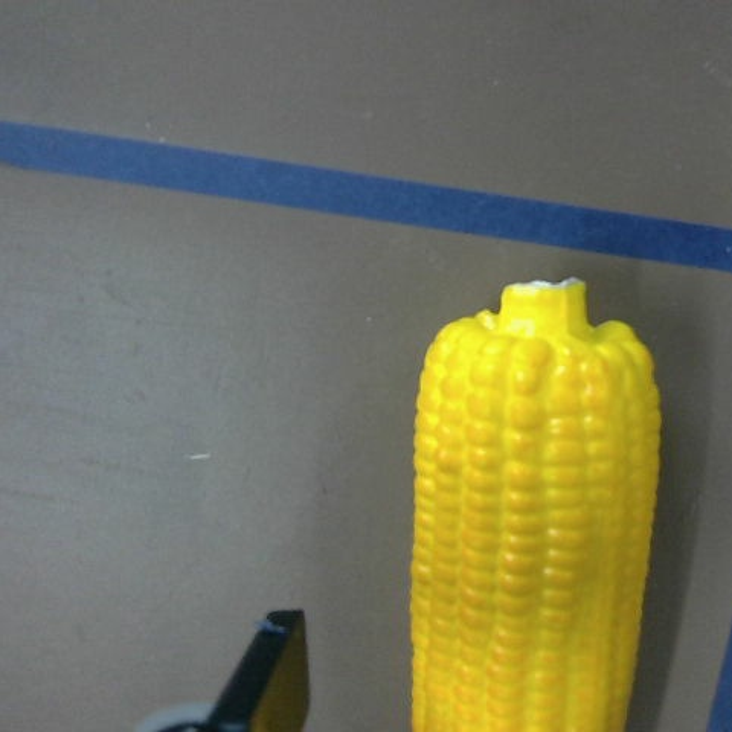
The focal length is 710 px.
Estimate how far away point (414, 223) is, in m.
0.16
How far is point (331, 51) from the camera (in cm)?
15.7
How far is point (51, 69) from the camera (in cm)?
15.8
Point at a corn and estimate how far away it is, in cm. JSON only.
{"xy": [539, 418], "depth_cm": 13.0}
